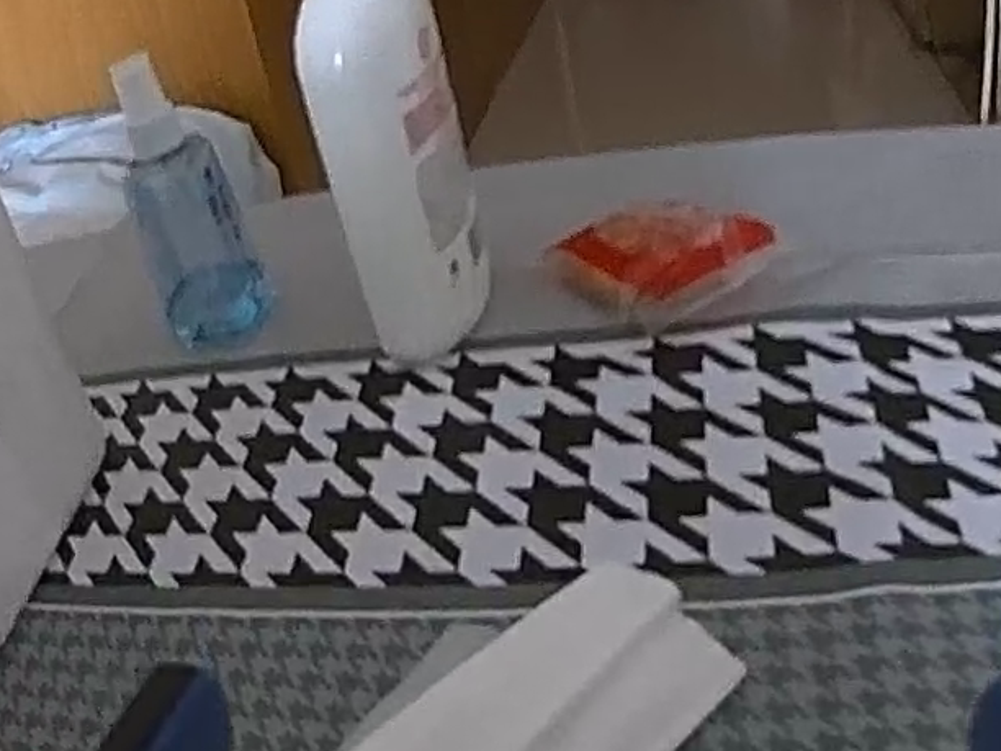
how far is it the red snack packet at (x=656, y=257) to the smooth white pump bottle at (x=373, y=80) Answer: Estimated: 12.1 cm.
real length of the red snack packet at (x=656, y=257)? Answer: around 8.6 cm
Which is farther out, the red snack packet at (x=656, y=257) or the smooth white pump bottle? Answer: The red snack packet, I'd say.
